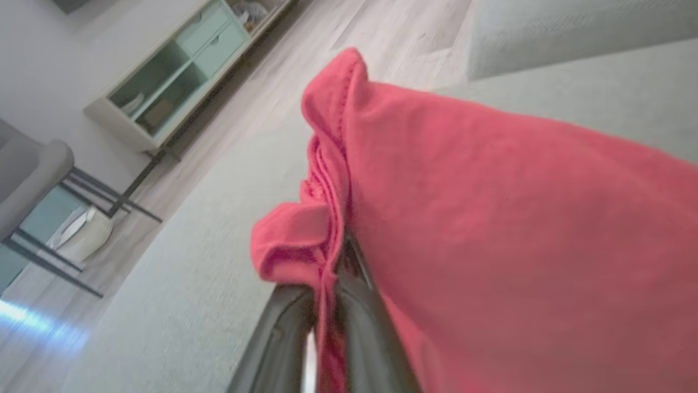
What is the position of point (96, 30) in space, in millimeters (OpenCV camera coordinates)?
(-1462, -969, 1749)

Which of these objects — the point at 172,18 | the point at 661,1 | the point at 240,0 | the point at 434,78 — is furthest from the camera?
the point at 240,0

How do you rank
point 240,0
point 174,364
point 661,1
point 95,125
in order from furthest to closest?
point 240,0
point 95,125
point 661,1
point 174,364

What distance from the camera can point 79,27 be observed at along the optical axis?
1687 millimetres

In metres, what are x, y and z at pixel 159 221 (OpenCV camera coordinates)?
(-0.866, 0.112, 1.393)

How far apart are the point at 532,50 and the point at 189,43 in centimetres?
200.1

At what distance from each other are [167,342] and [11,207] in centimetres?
137.4

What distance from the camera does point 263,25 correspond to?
230.8 centimetres

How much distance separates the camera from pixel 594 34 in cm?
35.7

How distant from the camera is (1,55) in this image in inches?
56.30

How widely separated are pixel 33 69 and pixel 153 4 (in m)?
0.837

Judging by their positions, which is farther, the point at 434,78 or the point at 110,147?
the point at 110,147

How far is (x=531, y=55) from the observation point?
15.75 inches

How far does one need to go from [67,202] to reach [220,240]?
6.617ft

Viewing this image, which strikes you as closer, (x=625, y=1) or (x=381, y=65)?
(x=625, y=1)

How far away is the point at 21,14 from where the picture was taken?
1.487m

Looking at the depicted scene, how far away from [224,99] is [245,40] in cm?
41.0

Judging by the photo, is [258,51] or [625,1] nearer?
[625,1]

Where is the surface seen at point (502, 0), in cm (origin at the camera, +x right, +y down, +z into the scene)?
(19.9, -25.5, 43.9)

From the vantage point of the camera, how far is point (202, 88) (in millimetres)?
1946

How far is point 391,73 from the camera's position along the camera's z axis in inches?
47.64

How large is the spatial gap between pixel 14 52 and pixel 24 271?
143.8 cm

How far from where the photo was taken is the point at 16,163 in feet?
3.731
